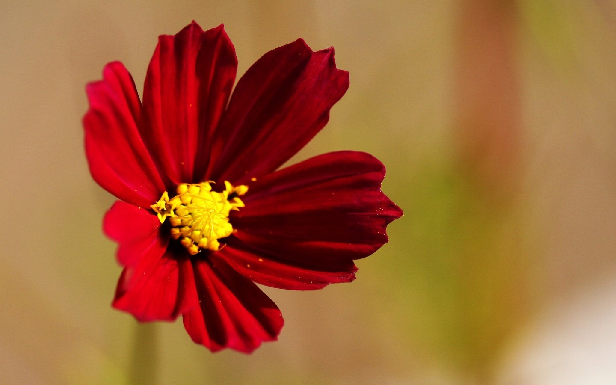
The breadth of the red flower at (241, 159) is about 4.5 centimeters.
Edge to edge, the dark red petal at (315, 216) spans 1.9 centimeters.
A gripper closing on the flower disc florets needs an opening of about 1.2 centimeters.
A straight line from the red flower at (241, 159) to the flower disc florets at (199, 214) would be 1.1 centimeters long.
